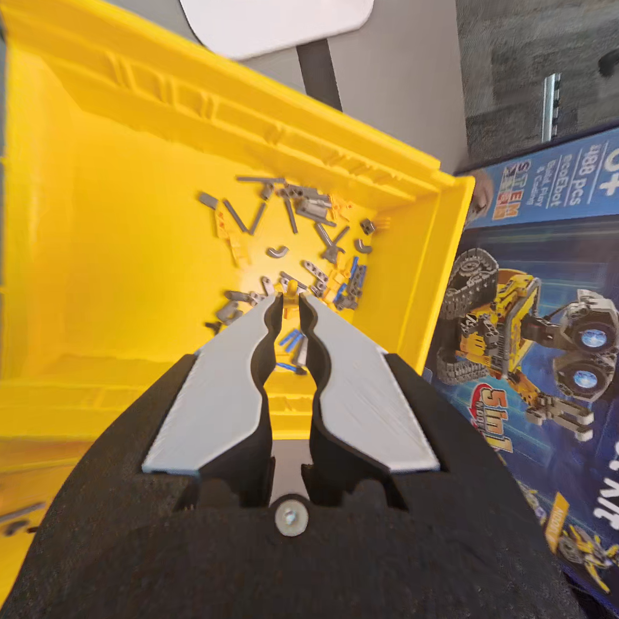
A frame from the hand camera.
Measure the yellow bin at (x=93, y=238) to the surface at (x=345, y=269), straight line. Reply in plain English. Just about 22.2 cm.
please estimate depth for the surface at (x=345, y=269)
Reply in plain English. That's 31.3 cm.
Distance between the surface at (x=39, y=337) and the surface at (x=389, y=133) please
Reply in plain English. It's about 34.9 cm.
Work out how far the yellow bin at (x=93, y=238) is from the camera's viewpoint. Reply in plain English. I'd estimate 22.6 cm.
Figure out whether the surface at (x=39, y=337) or the surface at (x=389, y=133) is nearer the camera. Reply in plain English. It's the surface at (x=39, y=337).
Of the two, the surface at (x=454, y=392) and the surface at (x=183, y=439), which is closest to the camera? Reply in plain English. That would be the surface at (x=183, y=439).
